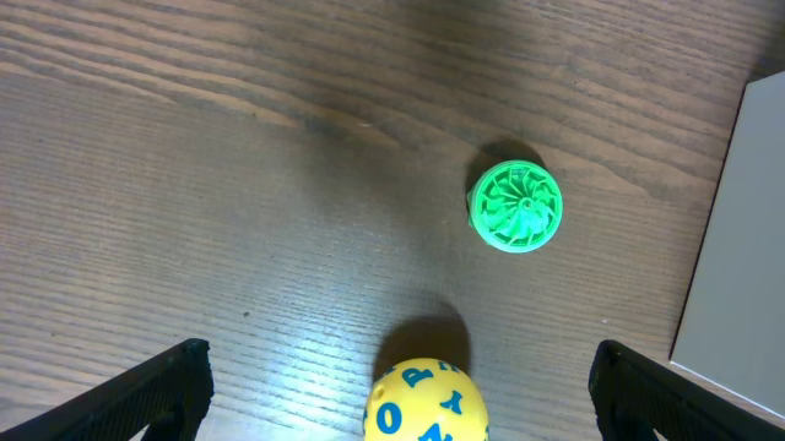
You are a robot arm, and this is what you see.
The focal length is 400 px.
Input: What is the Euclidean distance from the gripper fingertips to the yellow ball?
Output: Approx. 10.8 cm.
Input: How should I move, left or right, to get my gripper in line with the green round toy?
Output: Right.
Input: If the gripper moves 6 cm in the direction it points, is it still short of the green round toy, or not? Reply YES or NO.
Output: YES.
